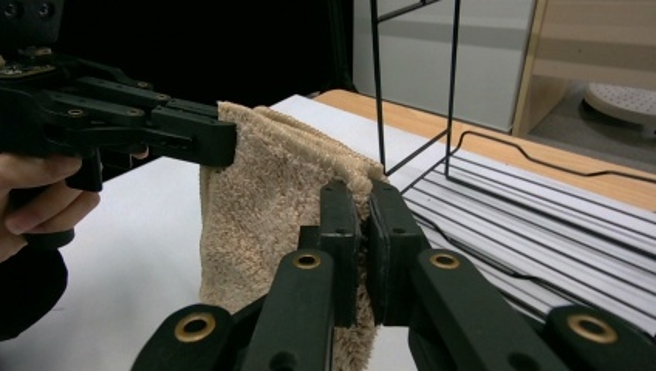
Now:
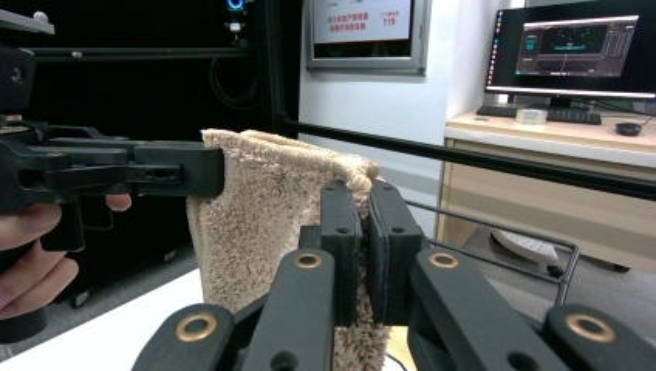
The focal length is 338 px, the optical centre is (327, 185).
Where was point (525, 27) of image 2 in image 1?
out of view
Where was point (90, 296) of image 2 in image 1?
hidden
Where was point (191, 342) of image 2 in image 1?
on the gripper
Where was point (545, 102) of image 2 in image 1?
out of view
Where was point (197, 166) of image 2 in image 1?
moved
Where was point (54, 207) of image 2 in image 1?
moved
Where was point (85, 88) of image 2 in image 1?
out of view
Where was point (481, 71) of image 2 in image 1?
out of view
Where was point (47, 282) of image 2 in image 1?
moved
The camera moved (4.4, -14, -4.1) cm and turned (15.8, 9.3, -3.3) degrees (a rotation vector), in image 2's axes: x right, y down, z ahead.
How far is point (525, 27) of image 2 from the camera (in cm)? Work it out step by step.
In image 1: out of view, so can't triangulate
Depth by eye ≈ 140.8 cm
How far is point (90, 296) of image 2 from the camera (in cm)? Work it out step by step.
In image 1: hidden, so can't triangulate
Depth by eye ≈ 151.2 cm
